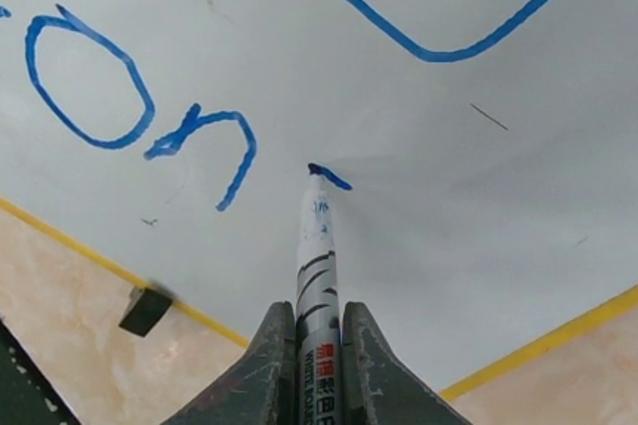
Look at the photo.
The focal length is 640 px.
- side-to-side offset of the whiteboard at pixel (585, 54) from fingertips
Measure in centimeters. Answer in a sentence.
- For the fingers to line up with the whiteboard at pixel (585, 54), the hand should shift 5.4 centimeters right.
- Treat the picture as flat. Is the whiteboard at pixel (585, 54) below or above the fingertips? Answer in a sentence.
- In the picture, the whiteboard at pixel (585, 54) is above the fingertips.
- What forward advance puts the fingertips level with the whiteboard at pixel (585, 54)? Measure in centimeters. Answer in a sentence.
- In the pointing direction, the distance still to close between the jaws and the whiteboard at pixel (585, 54) is 3.3 centimeters.
